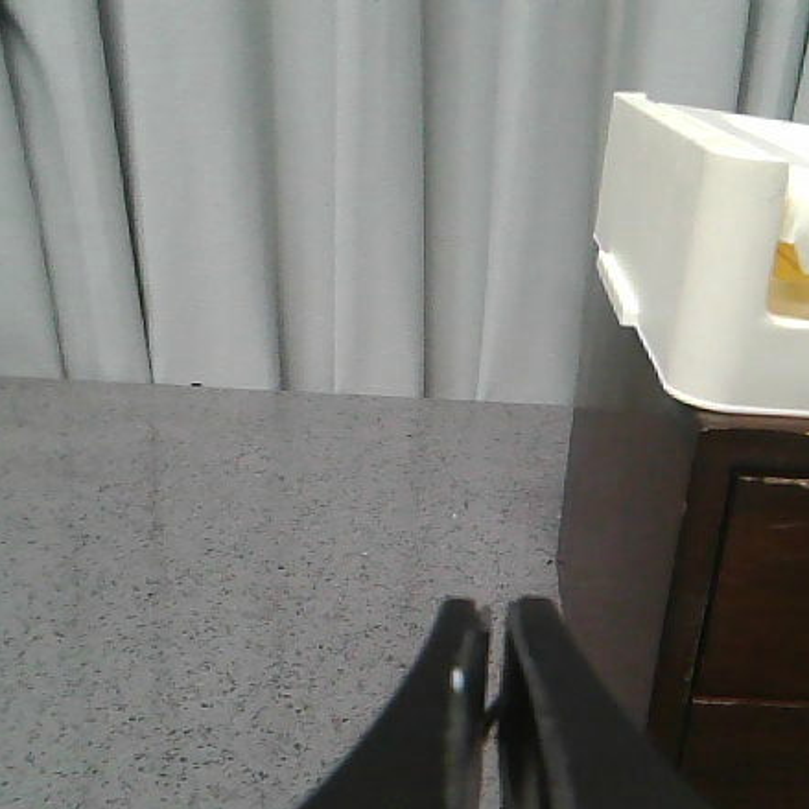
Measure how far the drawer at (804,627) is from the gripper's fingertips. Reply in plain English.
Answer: The drawer at (804,627) is located 0.19 metres from the end effector's fingertips.
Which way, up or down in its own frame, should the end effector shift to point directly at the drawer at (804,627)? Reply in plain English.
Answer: For pointing at the drawer at (804,627), the required vertical shift in gripper coordinates is down.
